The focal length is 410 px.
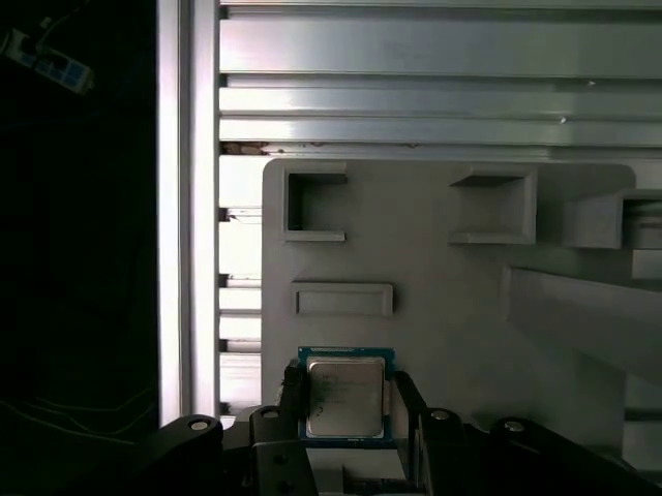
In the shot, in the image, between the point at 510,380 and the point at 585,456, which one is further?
the point at 510,380

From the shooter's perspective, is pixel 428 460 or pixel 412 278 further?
pixel 412 278

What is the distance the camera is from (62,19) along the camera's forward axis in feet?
3.427

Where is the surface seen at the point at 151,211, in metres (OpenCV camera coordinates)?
(-0.465, -0.117, 1.071)

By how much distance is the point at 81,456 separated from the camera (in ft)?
3.674

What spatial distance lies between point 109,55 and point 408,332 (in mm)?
1159

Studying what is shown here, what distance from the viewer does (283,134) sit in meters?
0.244

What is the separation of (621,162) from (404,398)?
210 mm

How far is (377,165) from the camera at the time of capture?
23.6cm

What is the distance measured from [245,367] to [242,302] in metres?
0.040

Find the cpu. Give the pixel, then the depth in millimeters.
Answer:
(347, 388), 157 millimeters

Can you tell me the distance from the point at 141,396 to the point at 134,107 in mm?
767

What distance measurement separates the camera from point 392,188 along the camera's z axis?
0.776 ft

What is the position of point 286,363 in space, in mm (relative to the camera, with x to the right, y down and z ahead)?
(-25, 63, 242)

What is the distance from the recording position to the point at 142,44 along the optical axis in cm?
104.6

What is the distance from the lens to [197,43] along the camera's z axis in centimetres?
24.1

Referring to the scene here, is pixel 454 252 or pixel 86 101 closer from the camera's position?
pixel 454 252

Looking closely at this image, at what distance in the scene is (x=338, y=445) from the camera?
0.514 ft
